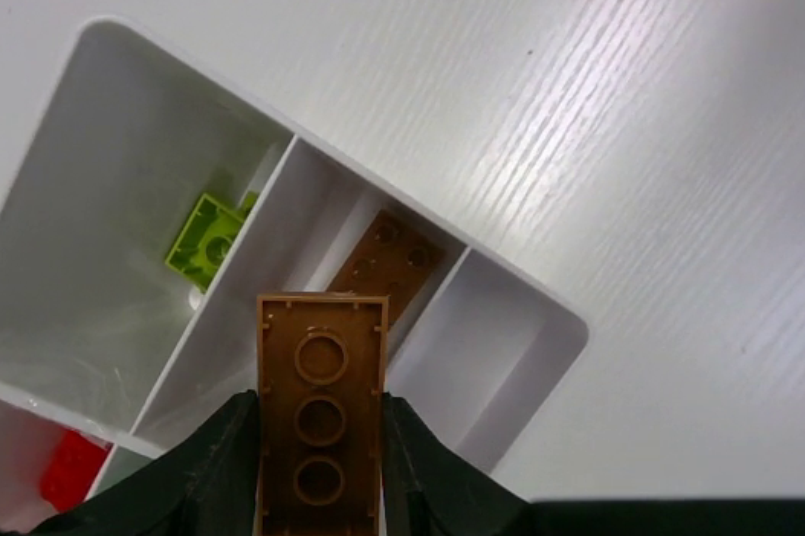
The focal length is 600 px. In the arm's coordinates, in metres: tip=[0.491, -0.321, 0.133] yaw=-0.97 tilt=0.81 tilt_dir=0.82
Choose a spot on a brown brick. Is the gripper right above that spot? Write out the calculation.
Brown brick: at (321, 455)
Spot straight below the gripper: (320, 407)
Offset right in the picture ≈ 0.001 m
Offset up in the picture ≈ -0.011 m
Picture right, in the arm's axes = (cos(yaw), sin(yaw)) = (cos(-0.97), sin(-0.97)) = (0.565, -0.825)
Picture up, in the arm's axes = (-sin(yaw), cos(yaw)) = (0.825, 0.565)
Move = offset right × picture right + offset up × picture up = 0.001 × (0.565, -0.825) + (-0.011) × (0.825, 0.565) = (-0.009, -0.007) m
New position = tip + move = (0.491, -0.321) + (-0.009, -0.007) = (0.482, -0.328) m
Distance to move = √((-0.009)² + (-0.007)²) = 0.011 m
Lined up (within 0.02 m)? 0.011 < 0.02, so yes
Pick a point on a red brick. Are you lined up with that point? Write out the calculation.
Red brick: at (75, 468)
Spot straight below the gripper: (320, 407)
Offset right in the picture ≈ -0.122 m
Offset up in the picture ≈ -0.044 m
Picture right, in the arm's axes = (cos(yaw), sin(yaw)) = (cos(-0.97), sin(-0.97)) = (0.565, -0.825)
Picture up, in the arm's axes = (-sin(yaw), cos(yaw)) = (0.825, 0.565)
Move = offset right × picture right + offset up × picture up = -0.122 × (0.565, -0.825) + (-0.044) × (0.825, 0.565) = (-0.105, 0.076) m
New position = tip + move = (0.491, -0.321) + (-0.105, 0.076) = (0.386, -0.245) m
Distance to move = √((-0.105)² + 0.076²) = 0.130 m
Lined up (within 0.02 m)? 0.130 ≥ 0.02, so no
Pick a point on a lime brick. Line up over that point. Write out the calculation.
Lime brick: at (205, 245)
Spot straight below the gripper: (320, 407)
Offset right in the picture ≈ -0.065 m
Offset up in the picture ≈ 0.045 m
Picture right, in the arm's axes = (cos(yaw), sin(yaw)) = (cos(-0.97), sin(-0.97)) = (0.565, -0.825)
Picture up, in the arm's axes = (-sin(yaw), cos(yaw)) = (0.825, 0.565)
Move = offset right × picture right + offset up × picture up = -0.065 × (0.565, -0.825) + 0.045 × (0.825, 0.565) = (0.000, 0.079) m
New position = tip + move = (0.491, -0.321) + (0.000, 0.079) = (0.491, -0.242) m
Distance to move = √(0.000² + 0.079²) = 0.079 m
Lined up to begin with (within 0.02 m)? 0.079 ≥ 0.02, so no
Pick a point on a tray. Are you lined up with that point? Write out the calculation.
Tray: at (67, 196)
Spot straight below the gripper: (320, 407)
Offset right in the picture ≈ -0.068 m
Offset up in the picture ≈ 0.054 m
Picture right, in the arm's axes = (cos(yaw), sin(yaw)) = (cos(-0.97), sin(-0.97)) = (0.565, -0.825)
Picture up, in the arm's axes = (-sin(yaw), cos(yaw)) = (0.825, 0.565)
Move = offset right × picture right + offset up × picture up = -0.068 × (0.565, -0.825) + 0.054 × (0.825, 0.565) = (0.006, 0.087) m
New position = tip + move = (0.491, -0.321) + (0.006, 0.087) = (0.497, -0.234) m
Distance to move = √(0.006² + 0.087²) = 0.087 m
Lined up (within 0.02 m)? 0.087 ≥ 0.02, so no
